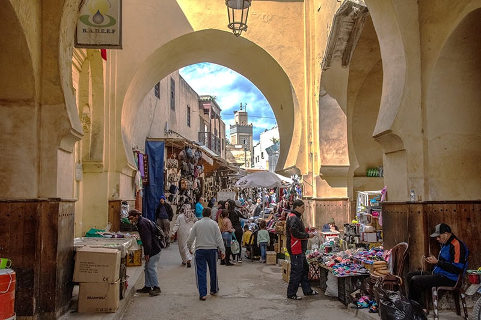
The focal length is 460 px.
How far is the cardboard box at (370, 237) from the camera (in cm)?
807.0
